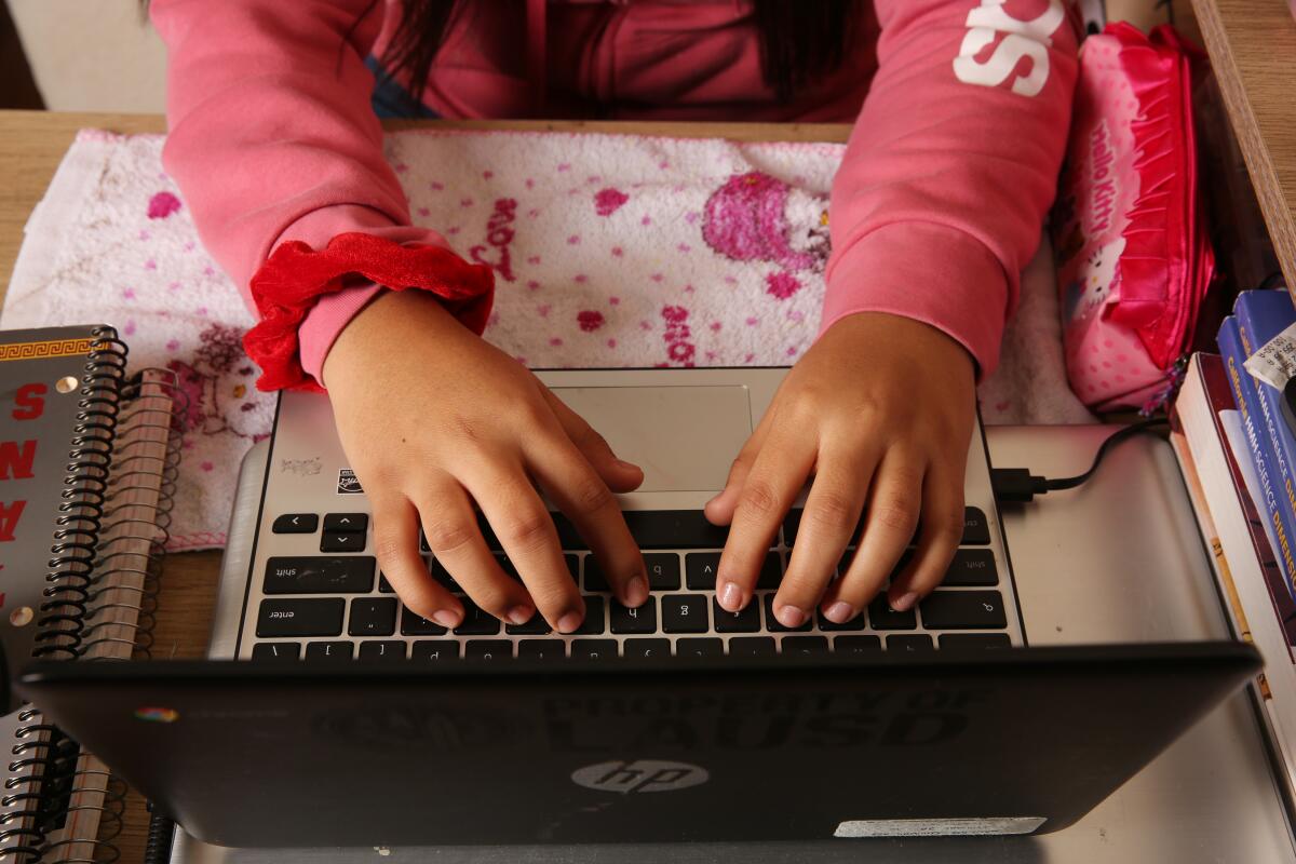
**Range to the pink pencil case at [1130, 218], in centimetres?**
48.2 cm

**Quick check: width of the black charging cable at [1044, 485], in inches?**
0.2 in

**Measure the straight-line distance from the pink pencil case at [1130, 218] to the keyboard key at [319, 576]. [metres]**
0.332 m

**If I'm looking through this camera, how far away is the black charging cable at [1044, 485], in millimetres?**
448 mm

